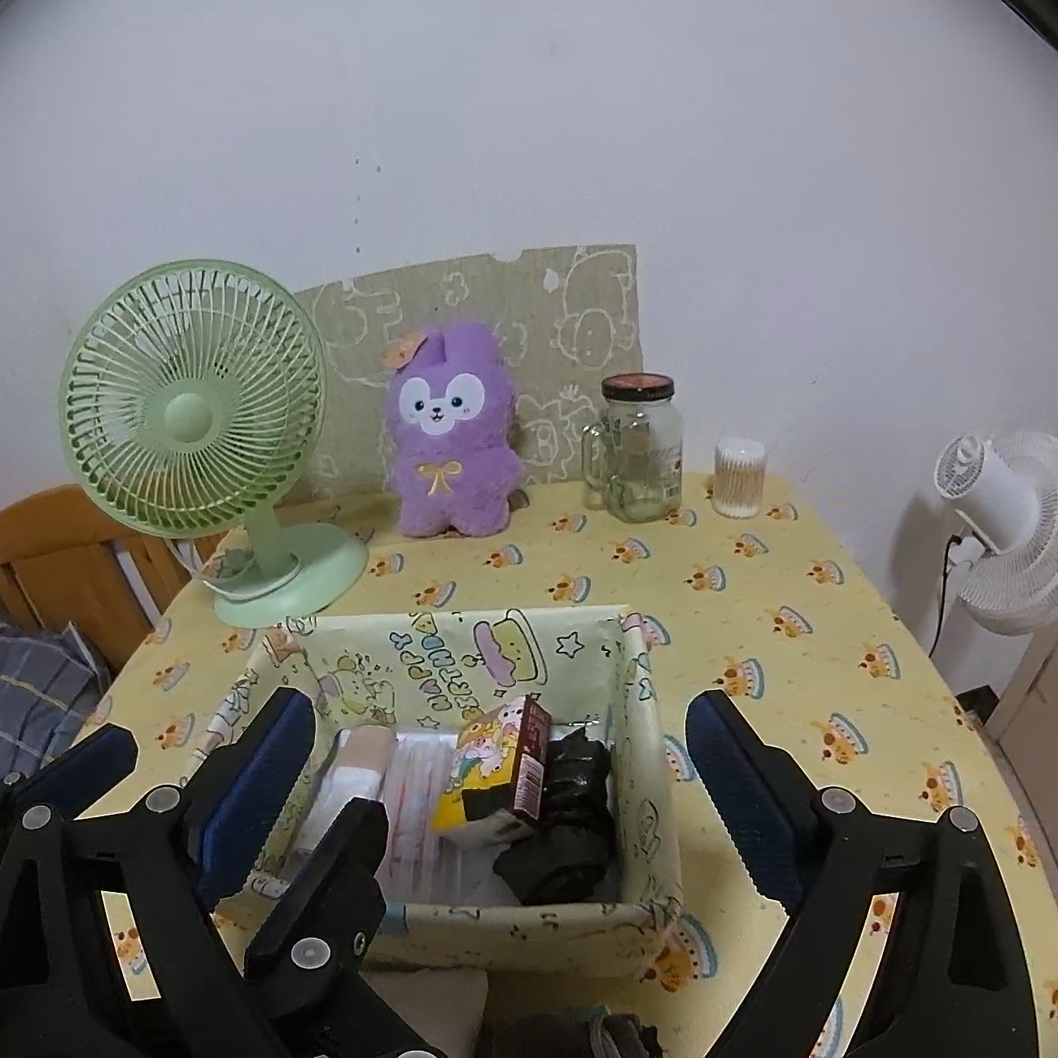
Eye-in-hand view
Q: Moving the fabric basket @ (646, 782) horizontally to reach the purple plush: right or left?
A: left
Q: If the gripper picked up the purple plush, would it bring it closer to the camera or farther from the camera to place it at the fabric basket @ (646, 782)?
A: closer
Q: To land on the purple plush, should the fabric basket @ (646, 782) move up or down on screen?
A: up
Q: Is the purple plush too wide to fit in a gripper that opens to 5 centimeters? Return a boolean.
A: true
